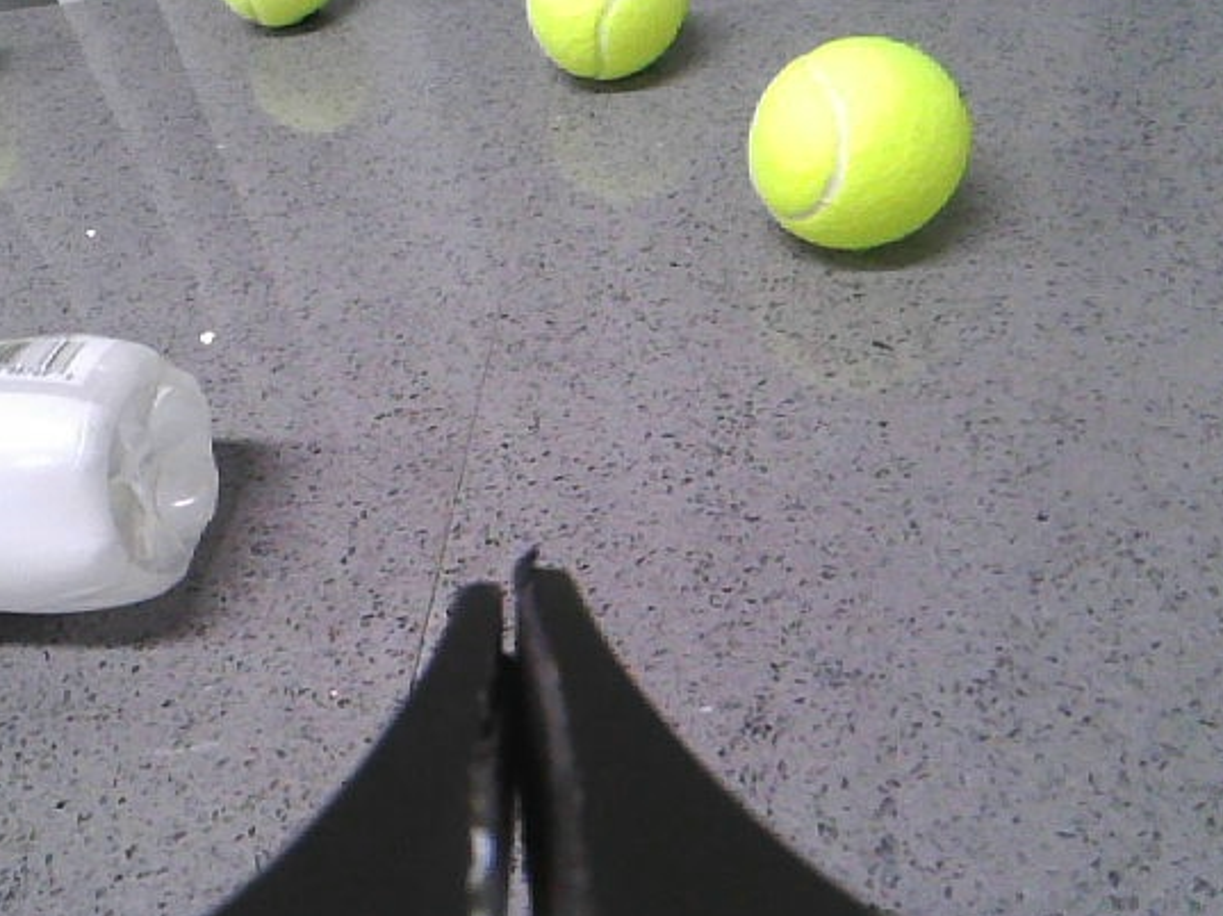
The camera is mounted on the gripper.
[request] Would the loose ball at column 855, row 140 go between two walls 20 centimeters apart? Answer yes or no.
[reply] yes
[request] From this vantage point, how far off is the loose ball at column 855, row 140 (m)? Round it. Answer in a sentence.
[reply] From the viewpoint of this photo, the loose ball at column 855, row 140 is 0.33 meters away.
